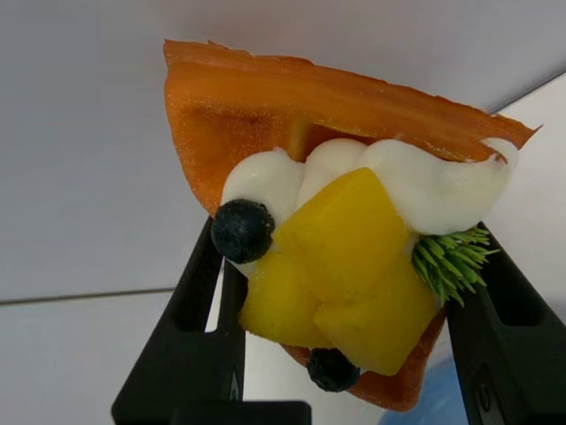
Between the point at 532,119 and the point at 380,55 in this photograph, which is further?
the point at 532,119

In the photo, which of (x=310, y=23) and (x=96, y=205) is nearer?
(x=310, y=23)

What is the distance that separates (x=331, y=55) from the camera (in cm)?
13.3

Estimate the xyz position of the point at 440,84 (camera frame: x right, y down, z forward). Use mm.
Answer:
(63, -51, 162)

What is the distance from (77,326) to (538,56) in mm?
296

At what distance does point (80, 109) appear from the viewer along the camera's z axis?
0.422 ft

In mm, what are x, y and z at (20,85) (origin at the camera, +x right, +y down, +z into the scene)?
(-69, -34, 115)

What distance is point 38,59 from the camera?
4.27 inches

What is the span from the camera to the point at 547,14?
13.8 cm

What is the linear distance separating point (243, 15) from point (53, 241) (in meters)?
0.152

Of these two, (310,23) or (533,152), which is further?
(533,152)

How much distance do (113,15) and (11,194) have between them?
9.4 centimetres

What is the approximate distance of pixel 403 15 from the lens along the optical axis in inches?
4.85

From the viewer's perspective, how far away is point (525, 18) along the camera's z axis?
137mm

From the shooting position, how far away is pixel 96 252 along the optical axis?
0.761 feet

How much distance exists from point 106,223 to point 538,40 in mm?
201

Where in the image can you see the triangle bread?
(229, 110)

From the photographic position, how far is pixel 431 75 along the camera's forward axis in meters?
0.155
